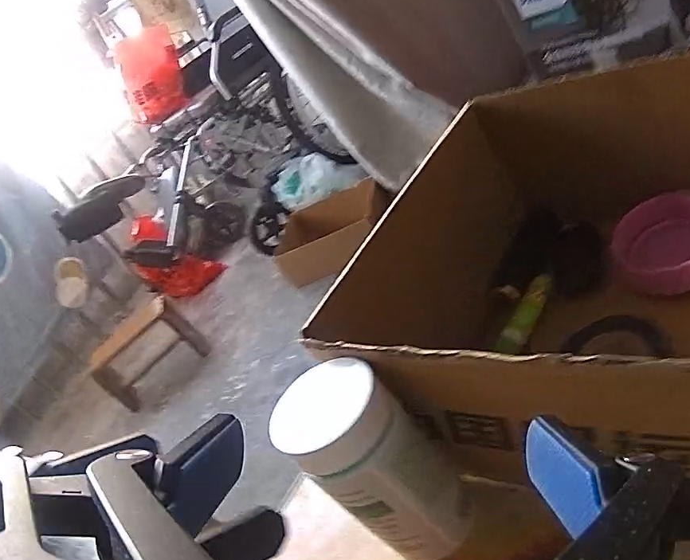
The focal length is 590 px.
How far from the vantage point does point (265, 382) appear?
141.3 cm

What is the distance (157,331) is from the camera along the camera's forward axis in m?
1.75

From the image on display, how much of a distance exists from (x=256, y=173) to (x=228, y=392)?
0.83 meters

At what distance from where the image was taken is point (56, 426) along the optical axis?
1966 mm

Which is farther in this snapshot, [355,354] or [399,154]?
[399,154]

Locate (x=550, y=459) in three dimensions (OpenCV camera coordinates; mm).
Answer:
(39, 35, 108)

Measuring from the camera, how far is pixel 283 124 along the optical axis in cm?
186.6

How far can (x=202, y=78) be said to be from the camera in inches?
78.21

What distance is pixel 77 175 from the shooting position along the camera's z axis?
7.275 ft

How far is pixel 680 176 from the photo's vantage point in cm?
34.3

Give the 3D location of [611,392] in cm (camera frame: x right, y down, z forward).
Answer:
(9.0, 3.8, 18.7)

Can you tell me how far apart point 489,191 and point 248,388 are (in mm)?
1130

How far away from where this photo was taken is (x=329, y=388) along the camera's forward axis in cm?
25.9

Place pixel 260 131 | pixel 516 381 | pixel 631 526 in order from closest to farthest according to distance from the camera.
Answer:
1. pixel 631 526
2. pixel 516 381
3. pixel 260 131

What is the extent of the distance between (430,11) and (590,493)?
59.23 inches

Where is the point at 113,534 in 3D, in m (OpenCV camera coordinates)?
(-0.033, 0.035, 0.073)

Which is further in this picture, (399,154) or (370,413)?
(399,154)

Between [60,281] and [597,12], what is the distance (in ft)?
6.74

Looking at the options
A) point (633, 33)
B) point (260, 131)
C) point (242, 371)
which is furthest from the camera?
point (260, 131)

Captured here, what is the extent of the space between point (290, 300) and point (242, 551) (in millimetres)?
1469

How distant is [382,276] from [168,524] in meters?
0.26

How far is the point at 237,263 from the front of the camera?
2038mm

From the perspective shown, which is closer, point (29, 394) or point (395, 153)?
point (395, 153)
